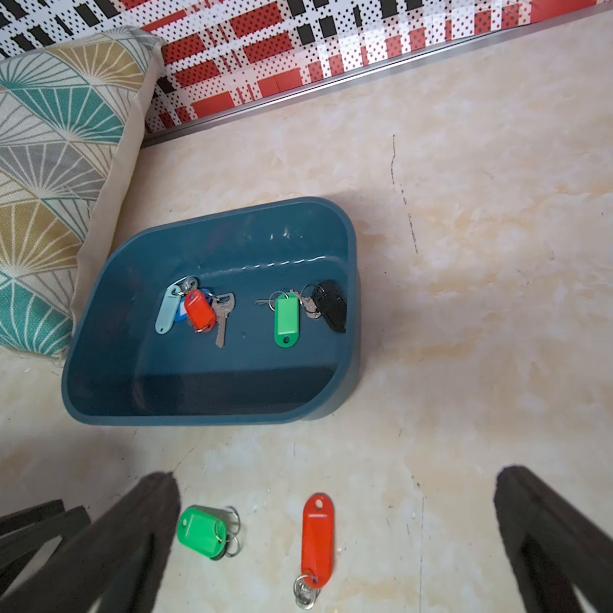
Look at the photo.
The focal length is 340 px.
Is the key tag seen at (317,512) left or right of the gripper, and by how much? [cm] 1.2 cm to the left
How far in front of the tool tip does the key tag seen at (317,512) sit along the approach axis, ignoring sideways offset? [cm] 9.1 cm
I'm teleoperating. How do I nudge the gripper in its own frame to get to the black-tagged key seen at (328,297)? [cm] 0.7 cm to the left, 4.5 cm down, 21.1 cm forward
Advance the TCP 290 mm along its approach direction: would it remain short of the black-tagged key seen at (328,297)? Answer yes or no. No
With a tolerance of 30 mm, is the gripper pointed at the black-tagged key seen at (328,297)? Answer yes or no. No
